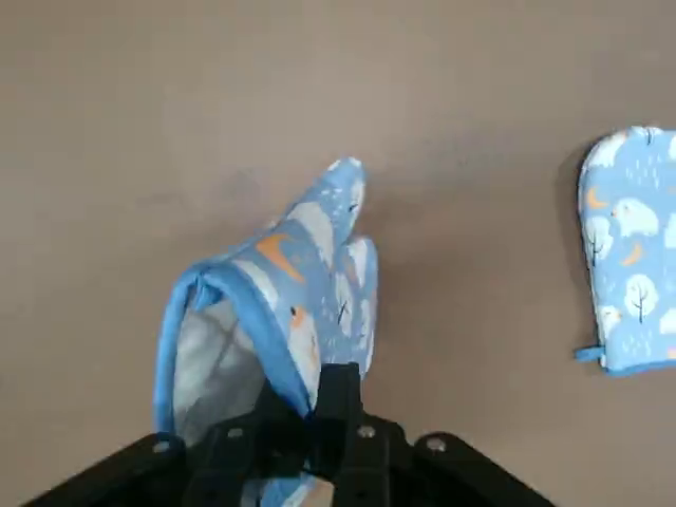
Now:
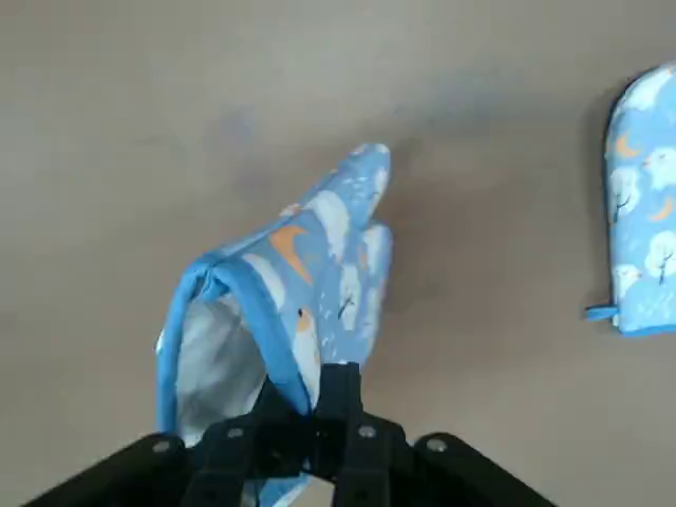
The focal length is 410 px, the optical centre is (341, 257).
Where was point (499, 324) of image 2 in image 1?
[494, 369]
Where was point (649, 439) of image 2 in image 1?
[648, 485]
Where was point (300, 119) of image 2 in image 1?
[303, 176]
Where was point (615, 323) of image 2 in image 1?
[603, 363]
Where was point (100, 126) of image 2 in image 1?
[111, 182]
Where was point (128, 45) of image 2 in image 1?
[144, 110]
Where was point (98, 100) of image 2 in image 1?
[111, 159]
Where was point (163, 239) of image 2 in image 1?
[164, 291]
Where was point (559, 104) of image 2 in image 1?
[534, 162]
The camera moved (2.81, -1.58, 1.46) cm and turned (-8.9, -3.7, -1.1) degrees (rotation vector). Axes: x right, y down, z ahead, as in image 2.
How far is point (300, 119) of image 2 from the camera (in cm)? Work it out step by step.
In image 1: (303, 176)
Lens distortion: small
Corrected for the turn = (303, 176) rotated by (8.9, 3.7, 1.1) degrees = (331, 107)
Disparity in x = 331 − 300 = 31 px
Pixels from centre = 331 − 341 = -10 px
Depth = (focal length × move right − pixels from centre × move ahead) ÷ disparity = (410 × 2.81 − (-10) × 1.46) ÷ 31 = (1152.1 − (-14.6)) ÷ 31 = 1166.7 ÷ 31 = 37.6 cm
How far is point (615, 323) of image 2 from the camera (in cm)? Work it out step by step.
In image 1: (603, 363)
Lens distortion: small
Corrected for the turn = (603, 363) rotated by (8.9, 3.7, 1.1) degrees = (632, 306)
Disparity in x = 632 − 615 = 17 px
Pixels from centre = 632 − 341 = 291 px
Depth = (focal length × move right − pixels from centre × move ahead) ÷ disparity = (410 × 2.81 − 291 × 1.46) ÷ 17 = (1152.1 − 424.86) ÷ 17 = 727.24 ÷ 17 = 42.8 cm
